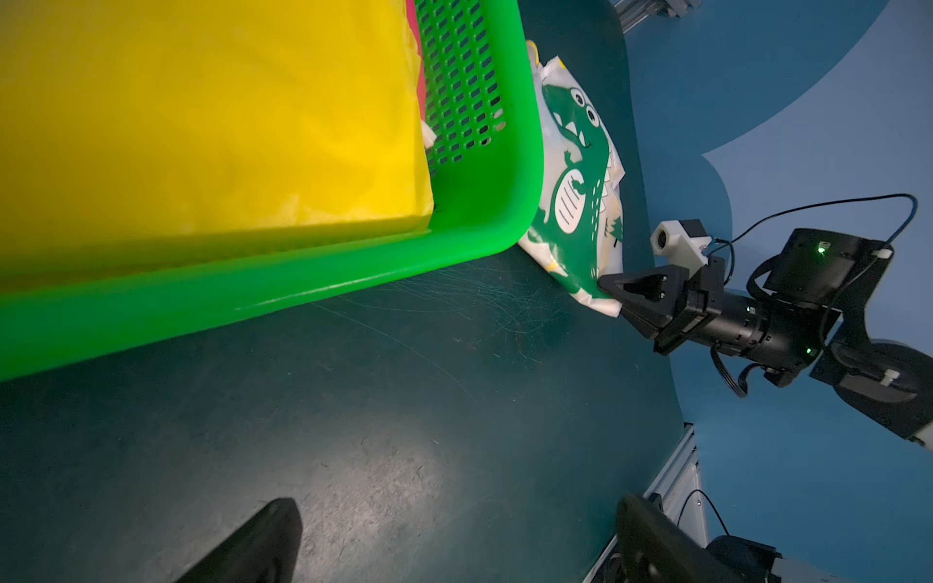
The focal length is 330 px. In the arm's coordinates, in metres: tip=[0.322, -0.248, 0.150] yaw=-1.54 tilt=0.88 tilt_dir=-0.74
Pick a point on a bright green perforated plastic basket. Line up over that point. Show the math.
Bright green perforated plastic basket: pixel (474, 23)
Where the gripper would land: (316, 412)
Error right in the picture ~ 0.055 m
Error up in the picture ~ 0.217 m
Picture right, in the arm's axes = (cos(yaw), sin(yaw)) = (cos(-1.54), sin(-1.54)) = (0.031, -1.000)
Picture up, in the arm's axes = (-sin(yaw), cos(yaw)) = (1.000, 0.031)
Move = error right * picture right + error up * picture up = 0.055 * (0.031, -1.000) + 0.217 * (1.000, 0.031) = (0.219, -0.048) m
Target = tip + move = (0.322, -0.248) + (0.219, -0.048) = (0.541, -0.296) m
Distance to move = sqrt(0.219**2 + (-0.048)**2) = 0.224 m
Lined up already (within 0.02 m)? 0.224 >= 0.02, so no
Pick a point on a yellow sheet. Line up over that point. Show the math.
Yellow sheet: pixel (209, 128)
Where the gripper would land: (316, 412)
Error right in the picture ~ -0.064 m
Error up in the picture ~ 0.105 m
Picture right, in the arm's axes = (cos(yaw), sin(yaw)) = (cos(-1.54), sin(-1.54)) = (0.031, -1.000)
Picture up, in the arm's axes = (-sin(yaw), cos(yaw)) = (1.000, 0.031)
Move = error right * picture right + error up * picture up = -0.064 * (0.031, -1.000) + 0.105 * (1.000, 0.031) = (0.103, 0.067) m
Target = tip + move = (0.322, -0.248) + (0.103, 0.067) = (0.425, -0.181) m
Distance to move = sqrt(0.103**2 + 0.067**2) = 0.123 m
Lined up already (within 0.02 m)? 0.123 >= 0.02, so no
